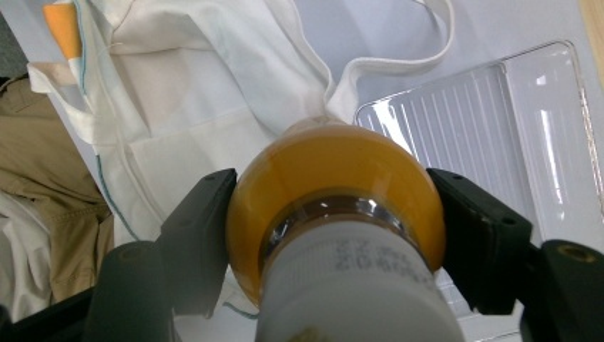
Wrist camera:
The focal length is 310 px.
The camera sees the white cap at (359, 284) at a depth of 50 mm.
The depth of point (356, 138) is 80 mm.
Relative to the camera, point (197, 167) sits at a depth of 320 mm.
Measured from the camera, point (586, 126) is 292 mm away.
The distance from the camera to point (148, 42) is 279 mm.
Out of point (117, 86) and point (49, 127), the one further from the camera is point (49, 127).
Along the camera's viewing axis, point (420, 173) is 84 mm out.
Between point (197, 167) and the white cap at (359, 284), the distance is 295 mm.
